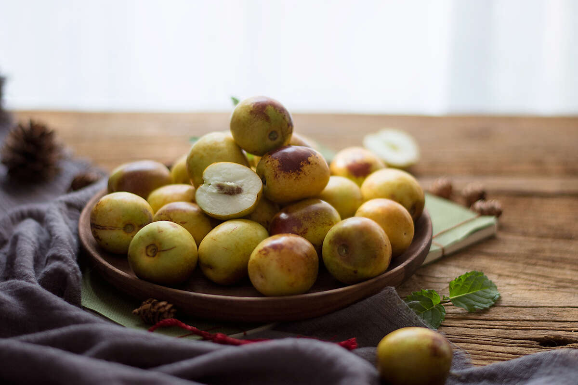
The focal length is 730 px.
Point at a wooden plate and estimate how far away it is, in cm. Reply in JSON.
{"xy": [249, 297], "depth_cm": 35.4}
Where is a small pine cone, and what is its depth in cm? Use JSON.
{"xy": [155, 311], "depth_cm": 35.5}
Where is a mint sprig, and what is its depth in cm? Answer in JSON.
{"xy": [460, 297], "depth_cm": 38.9}
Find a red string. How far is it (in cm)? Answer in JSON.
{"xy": [231, 340], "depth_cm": 34.1}
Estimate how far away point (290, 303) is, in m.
0.348
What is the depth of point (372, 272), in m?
0.358
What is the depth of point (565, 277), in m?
0.417
